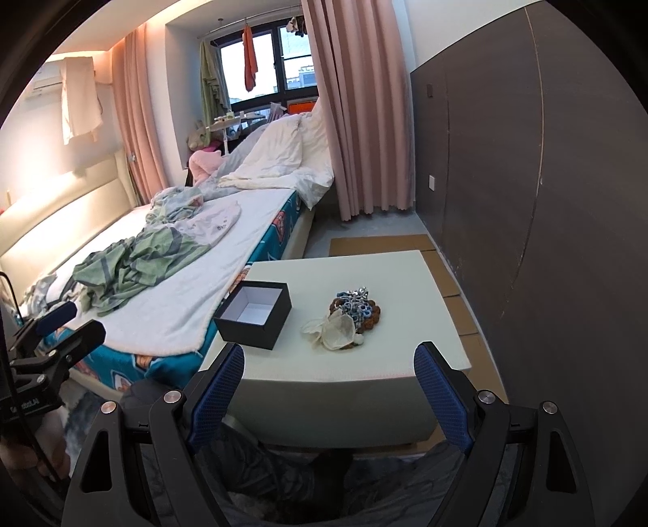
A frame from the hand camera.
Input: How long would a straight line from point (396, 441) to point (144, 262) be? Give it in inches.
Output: 34.9 in
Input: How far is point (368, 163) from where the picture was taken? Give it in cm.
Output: 169.3 cm
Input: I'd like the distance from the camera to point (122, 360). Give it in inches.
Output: 15.9 in
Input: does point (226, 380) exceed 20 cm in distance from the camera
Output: no
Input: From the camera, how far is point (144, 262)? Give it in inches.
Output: 25.5 in
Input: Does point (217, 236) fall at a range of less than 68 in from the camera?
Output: yes
